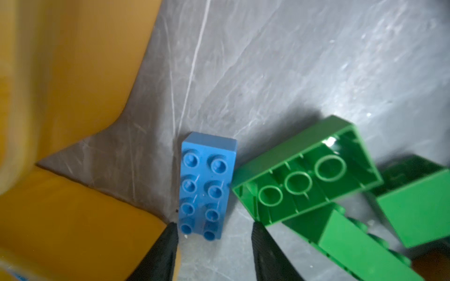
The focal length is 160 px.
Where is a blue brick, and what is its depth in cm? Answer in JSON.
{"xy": [208, 152], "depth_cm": 8.8}
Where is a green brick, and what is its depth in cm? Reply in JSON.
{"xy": [319, 167], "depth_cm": 8.2}
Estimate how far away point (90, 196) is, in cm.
12.5
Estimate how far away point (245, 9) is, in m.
0.08
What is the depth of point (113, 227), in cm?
10.9
